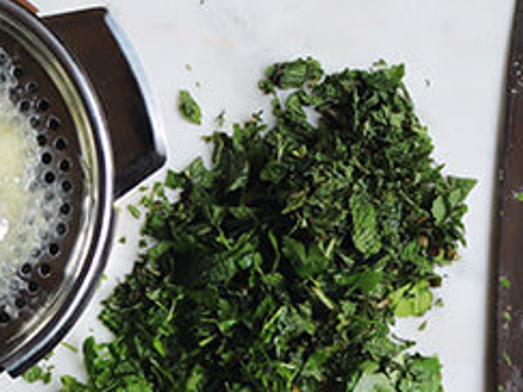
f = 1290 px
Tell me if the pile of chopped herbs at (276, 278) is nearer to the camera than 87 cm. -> yep
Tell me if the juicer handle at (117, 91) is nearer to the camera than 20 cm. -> nope
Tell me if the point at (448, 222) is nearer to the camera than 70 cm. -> yep
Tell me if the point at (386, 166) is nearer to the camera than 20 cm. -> nope
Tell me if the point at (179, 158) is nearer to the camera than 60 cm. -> yep
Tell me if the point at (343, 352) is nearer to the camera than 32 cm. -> nope
